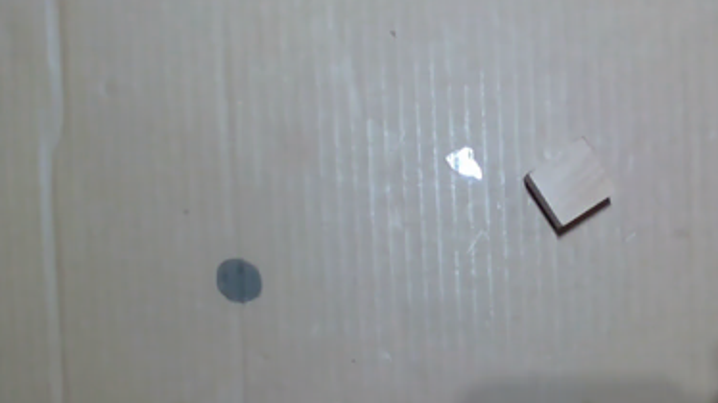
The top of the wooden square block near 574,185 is 3.2 cm above the table.
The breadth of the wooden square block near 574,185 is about 3.1 cm.
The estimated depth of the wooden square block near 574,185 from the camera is 38.8 cm.
